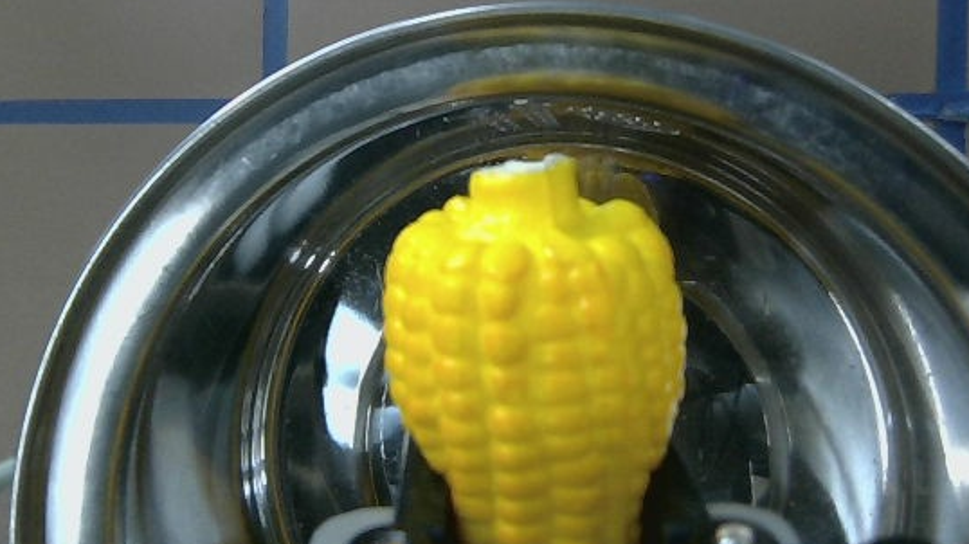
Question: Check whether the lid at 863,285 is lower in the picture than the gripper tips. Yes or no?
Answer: No.

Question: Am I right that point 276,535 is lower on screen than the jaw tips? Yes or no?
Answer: Yes.

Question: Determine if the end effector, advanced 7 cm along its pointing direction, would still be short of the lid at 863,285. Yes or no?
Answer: No.

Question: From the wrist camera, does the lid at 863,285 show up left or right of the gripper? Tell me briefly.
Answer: To reach the lid at 863,285, the hand has to go right.

